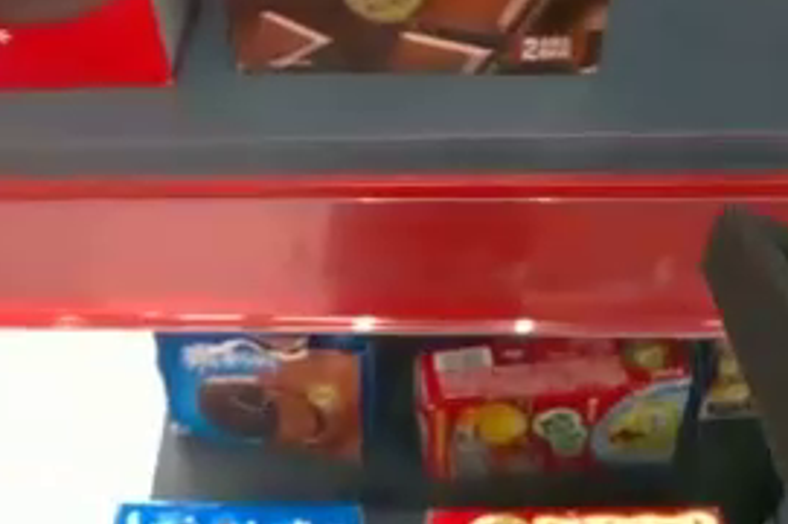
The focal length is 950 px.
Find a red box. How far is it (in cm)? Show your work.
Position in the image: (539, 406)
Edges: (420, 412), (687, 396)
Apparent span = sqrt((687 - 420)**2 + (412 - 396)**2) = 267 px
Actual span ~ 14.3 cm
Distance from the camera = focal length * actual span / apparent span = 950 * 14.3 / 267 = 50.9 cm
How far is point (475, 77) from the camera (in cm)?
22.9
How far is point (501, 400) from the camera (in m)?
0.517
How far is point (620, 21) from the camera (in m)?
0.236
